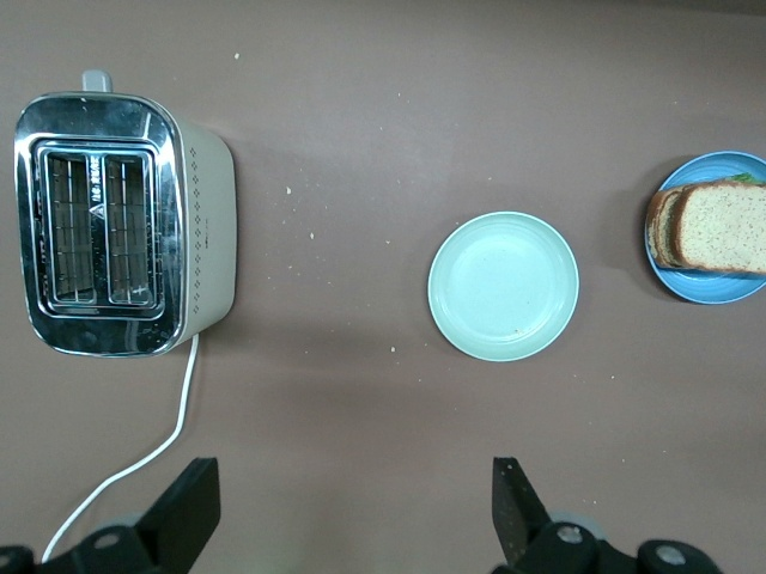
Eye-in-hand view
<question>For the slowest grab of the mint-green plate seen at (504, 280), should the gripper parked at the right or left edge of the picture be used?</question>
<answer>left</answer>
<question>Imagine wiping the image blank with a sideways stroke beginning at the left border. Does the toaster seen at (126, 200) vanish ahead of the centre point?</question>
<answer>yes</answer>
